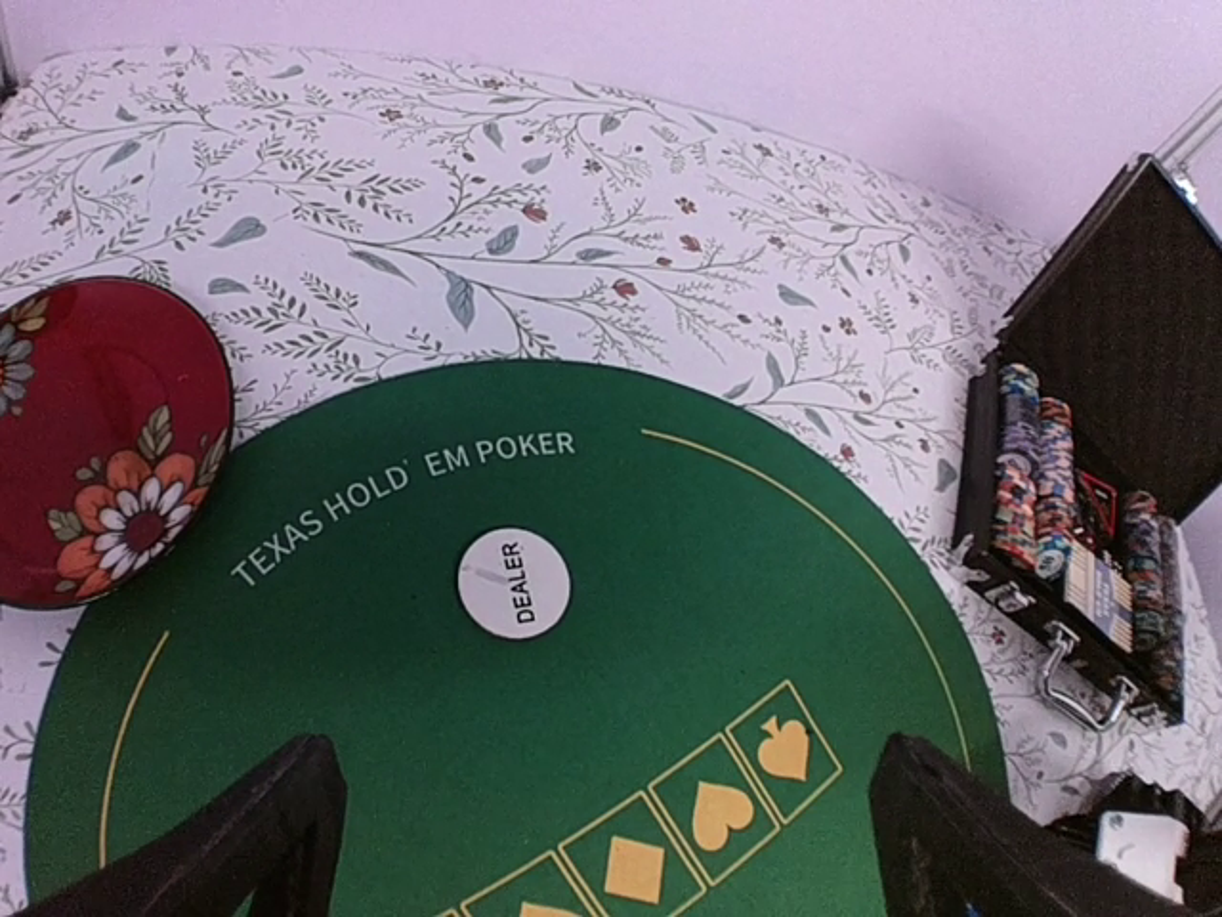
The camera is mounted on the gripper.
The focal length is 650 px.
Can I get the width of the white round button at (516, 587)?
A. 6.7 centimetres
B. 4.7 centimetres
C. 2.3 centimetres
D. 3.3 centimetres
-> B.
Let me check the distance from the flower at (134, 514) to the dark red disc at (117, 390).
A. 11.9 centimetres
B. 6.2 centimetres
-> B.
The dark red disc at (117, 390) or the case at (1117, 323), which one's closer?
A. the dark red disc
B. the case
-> A.
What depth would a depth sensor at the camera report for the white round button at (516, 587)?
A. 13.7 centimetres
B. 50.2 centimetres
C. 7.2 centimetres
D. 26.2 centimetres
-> D.
